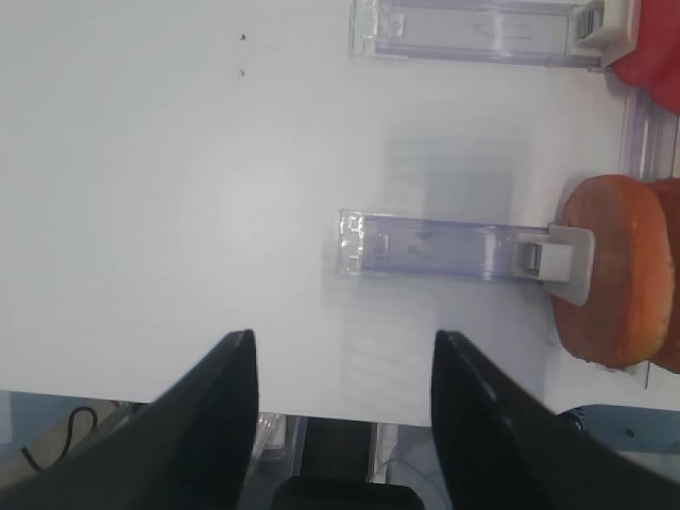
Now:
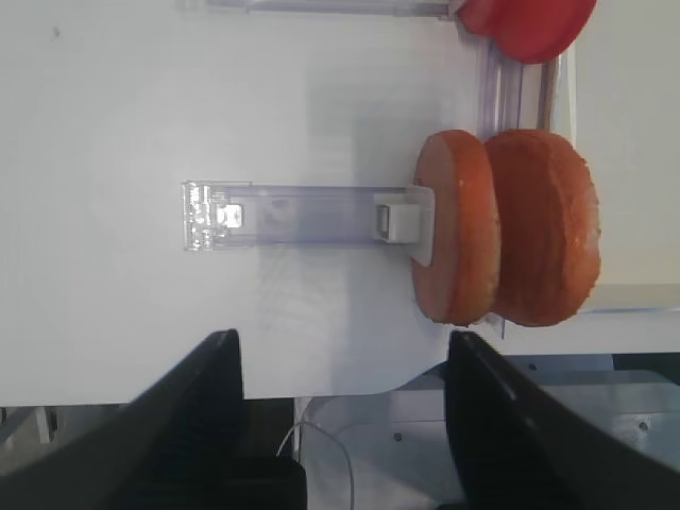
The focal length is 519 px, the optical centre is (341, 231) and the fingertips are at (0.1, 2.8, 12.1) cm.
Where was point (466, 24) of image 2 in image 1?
[622, 77]
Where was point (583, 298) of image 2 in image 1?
out of view
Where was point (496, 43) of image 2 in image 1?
[648, 95]
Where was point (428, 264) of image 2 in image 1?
[583, 302]
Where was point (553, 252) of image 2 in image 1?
out of view
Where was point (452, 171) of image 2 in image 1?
[621, 213]
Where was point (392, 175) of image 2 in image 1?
[533, 216]
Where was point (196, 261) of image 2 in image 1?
[343, 284]
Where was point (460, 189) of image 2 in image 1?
[633, 231]
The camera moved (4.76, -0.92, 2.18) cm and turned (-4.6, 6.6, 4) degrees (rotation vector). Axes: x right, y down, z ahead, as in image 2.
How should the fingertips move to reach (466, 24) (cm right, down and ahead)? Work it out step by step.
Same point in image 1: (622, 77)
Lens distortion: small
Without the rotation = (622, 77) rotated by (4.6, -6.6, -4) degrees = (543, 23)
Parallax in x = 543 - 466 = 77 px
Pixels from centre = 543 - 341 = 202 px
Depth = (focal length * move right - pixels from centre * move ahead) / parallax = (519 * 4.76 - 202 * 2.18) / 77 = (2470.44 - 440.36) / 77 = 2030.08 / 77 = 26.4 cm
Right of the camera = (x - centre x) * depth / focal length = (466 - 341) * 26.4 / 519 = 6.4 cm
Down from the camera = (y - centre y) * depth / focal length = (24 - 231) * 26.4 / 519 = -10.5 cm
Offset = (right, down, depth) - fingertips = (6.4, -10.5, 26.4) - (0.1, 2.8, 12.1) = (6.3, -13.3, 14.3) cm
Between the fingers? no
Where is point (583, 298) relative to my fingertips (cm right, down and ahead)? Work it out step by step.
Same point in image 1: out of view, so can't triangulate
Estimated depth ≈ 22.2 cm
Right of the camera = (x - centre x) * depth / focal length = (583 - 341) * 22.2 / 519 = 10.4 cm
Down from the camera = (y - centre y) * depth / focal length = (298 - 231) * 22.2 / 519 = 2.9 cm
Offset = (right, down, depth) - fingertips = (10.4, 2.9, 22.2) - (0.1, 2.8, 12.1) = (10.3, 0.1, 10.1) cm
Between the fingers? no
